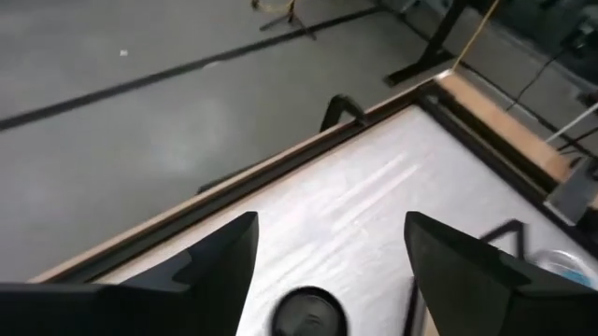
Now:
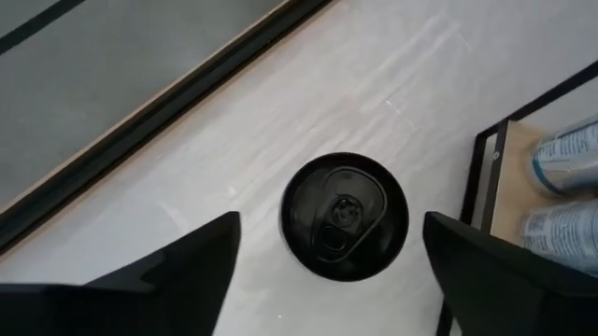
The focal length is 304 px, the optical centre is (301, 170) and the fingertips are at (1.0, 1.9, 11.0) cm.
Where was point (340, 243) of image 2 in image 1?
out of view
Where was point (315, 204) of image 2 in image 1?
[293, 321]
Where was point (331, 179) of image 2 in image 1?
[304, 303]
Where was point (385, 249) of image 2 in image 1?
out of view
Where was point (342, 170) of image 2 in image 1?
[312, 298]
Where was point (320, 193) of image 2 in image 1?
[297, 312]
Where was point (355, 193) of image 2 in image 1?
[318, 314]
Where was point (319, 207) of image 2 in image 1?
[295, 323]
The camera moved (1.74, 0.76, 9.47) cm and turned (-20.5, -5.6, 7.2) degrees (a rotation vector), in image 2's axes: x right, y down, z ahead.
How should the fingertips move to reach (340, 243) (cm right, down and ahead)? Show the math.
Match in image 1: out of view, so can't triangulate
Depth ≈ 12.4 cm
Right of the camera = (x − centre x) × depth / focal length = (340 − 301) × 12.4 / 304 = 1.6 cm
Down from the camera = (y − centre y) × depth / focal length = (243 − 170) × 12.4 / 304 = 3.0 cm
From the fingertips = (right, down, depth) − fingertips = (1.6, 3.0, 12.4) − (1.0, 1.9, 11.0) = (0.6, 1.1, 1.4) cm
Is that point where the fingertips would close? maybe
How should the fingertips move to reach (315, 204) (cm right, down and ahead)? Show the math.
Match in image 1: (293, 321)
Lens distortion: small
With the camera's turn undone = (293, 321) rotated by (20.5, 5.6, -7.2) degrees = (333, 200)
Shift in x = 333 − 315 = 18 px
Pixels from centre = 333 − 301 = 32 px
Depth = (focal length × move right − pixels from centre × move ahead) / shift = (304 × 1.74 − 32 × 9.47) / 18 = (528.96 − 303.04) / 18 = 225.92 / 18 = 12.6 cm
Right of the camera = (x − centre x) × depth / focal length = (315 − 301) × 12.6 / 304 = 0.6 cm
Down from the camera = (y − centre y) × depth / focal length = (204 − 170) × 12.6 / 304 = 1.4 cm
From the fingertips = (right, down, depth) − fingertips = (0.6, 1.4, 12.6) − (1.0, 1.9, 11.0) = (-0.4, -0.5, 1.6) cm
Is that point where the fingertips would close? no
